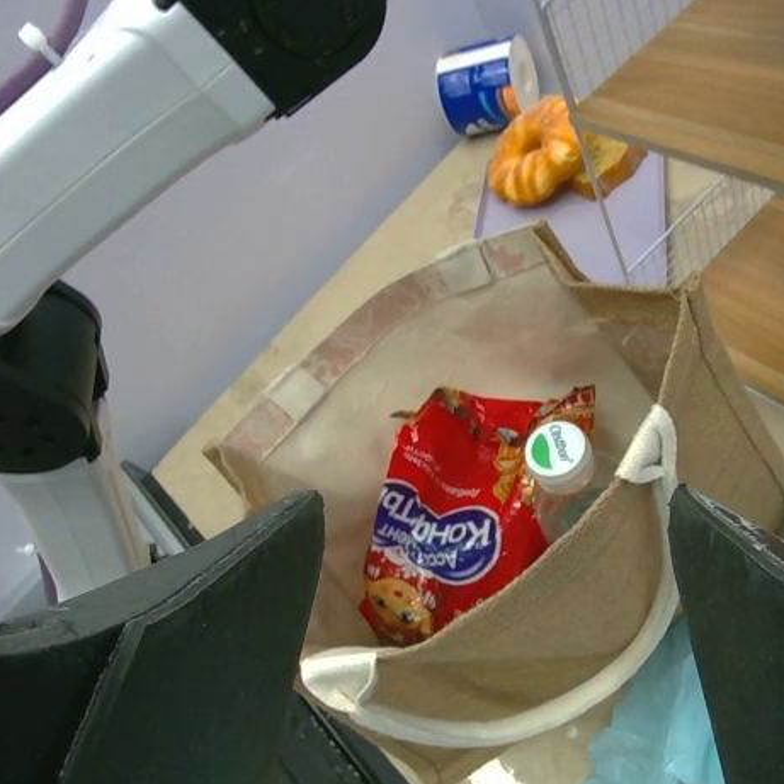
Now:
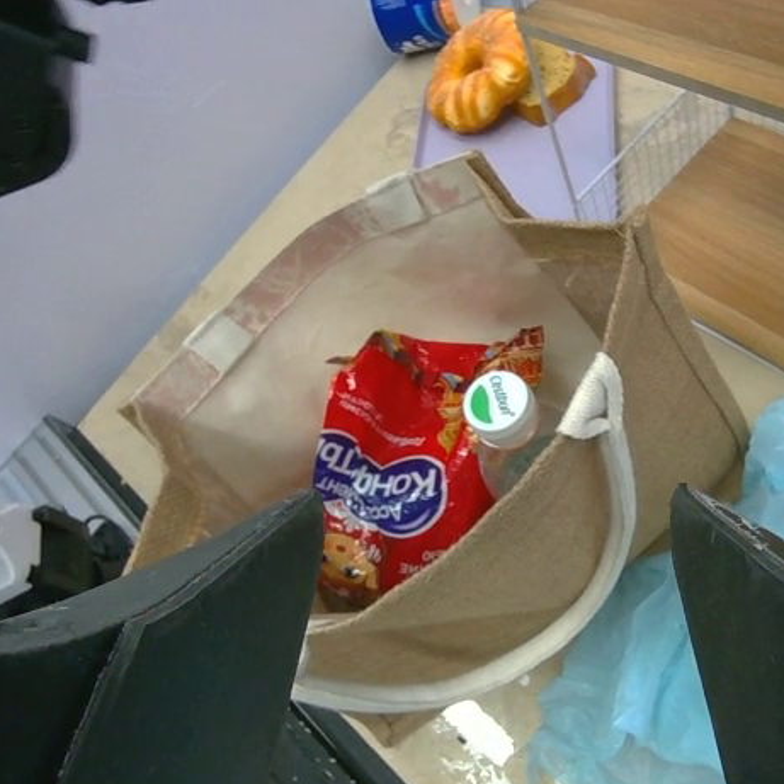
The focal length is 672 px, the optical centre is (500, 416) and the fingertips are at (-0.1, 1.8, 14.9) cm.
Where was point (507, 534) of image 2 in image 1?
[565, 571]
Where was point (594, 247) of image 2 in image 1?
[650, 309]
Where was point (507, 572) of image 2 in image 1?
[563, 609]
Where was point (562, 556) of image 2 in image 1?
[615, 599]
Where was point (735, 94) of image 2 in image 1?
[765, 178]
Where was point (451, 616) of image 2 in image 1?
[508, 652]
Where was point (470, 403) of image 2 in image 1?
[531, 450]
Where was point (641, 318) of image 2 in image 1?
[694, 376]
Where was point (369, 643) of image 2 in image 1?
[423, 683]
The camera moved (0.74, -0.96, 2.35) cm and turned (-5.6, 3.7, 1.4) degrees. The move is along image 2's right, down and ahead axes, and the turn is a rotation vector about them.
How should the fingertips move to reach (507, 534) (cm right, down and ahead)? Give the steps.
Match in image 1: (565, 571)
Lens distortion: small
With the camera's turn undone = (565, 571) rotated by (5.6, -3.7, -1.4) degrees = (524, 502)
Shift in y = 502 - 534 = -32 px
Pixels from centre = 502 - 416 = 86 px
Depth = (focal length · move down - pixels from centre · move ahead) / shift = (672 · (-0.96) - 86 · 2.35) / (-32) = (-645.12 - 202.1) / (-32) = -847.22 / (-32) = 26.5 cm
Right of the camera = (x - centre x) · depth / focal length = (507 - 500) · 26.5 / 672 = 0.3 cm
Down from the camera = (y - centre y) · depth / focal length = (534 - 416) · 26.5 / 672 = 4.7 cm
Offset = (right, down, depth) - fingertips = (0.3, 4.7, 26.5) - (-0.1, 1.8, 14.9) = (0.4, 2.9, 11.6) cm
If I closed now, would that point be between the fingertips? no
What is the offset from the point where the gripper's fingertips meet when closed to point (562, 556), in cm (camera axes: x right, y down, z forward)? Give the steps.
Match in image 1: (615, 599)
Lens distortion: small
With the camera's turn undone = (615, 599) rotated by (5.6, -3.7, -1.4) degrees = (572, 527)
Shift in y = 527 - 556 = -29 px
Pixels from centre = 527 - 416 = 111 px
Depth = (focal length · move down - pixels from centre · move ahead) / shift = (672 · (-0.96) - 111 · 2.35) / (-29) = (-645.12 - 260.85) / (-29) = -905.97 / (-29) = 31.2 cm
Right of the camera = (x - centre x) · depth / focal length = (562 - 500) · 31.2 / 672 = 2.9 cm
Down from the camera = (y - centre y) · depth / focal length = (556 - 416) · 31.2 / 672 = 6.5 cm
Offset = (right, down, depth) - fingertips = (2.9, 6.5, 31.2) - (-0.1, 1.8, 14.9) = (3.0, 4.7, 16.3) cm
If I closed now, would that point be between the fingertips? no
